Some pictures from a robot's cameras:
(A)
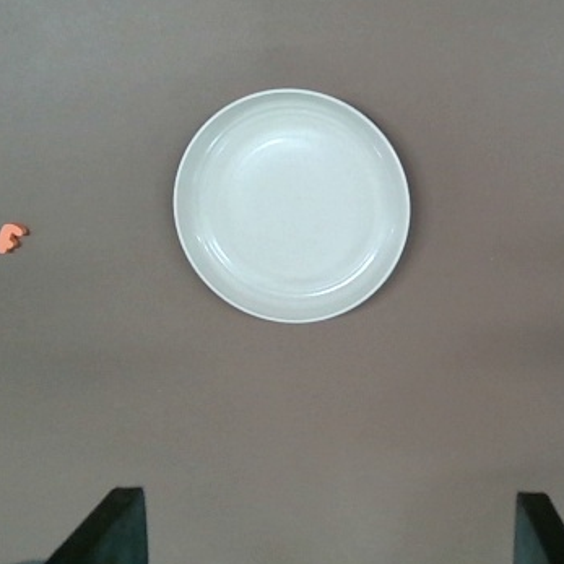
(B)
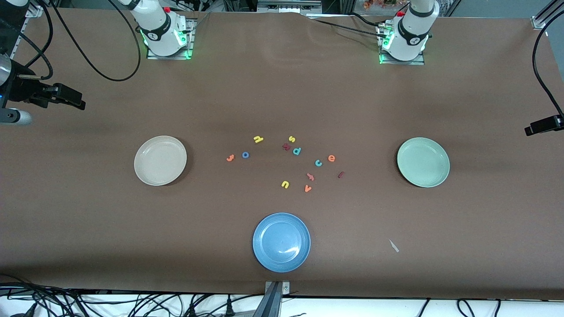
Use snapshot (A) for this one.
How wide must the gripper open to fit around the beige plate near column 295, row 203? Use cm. I'd put it at 20.1 cm.
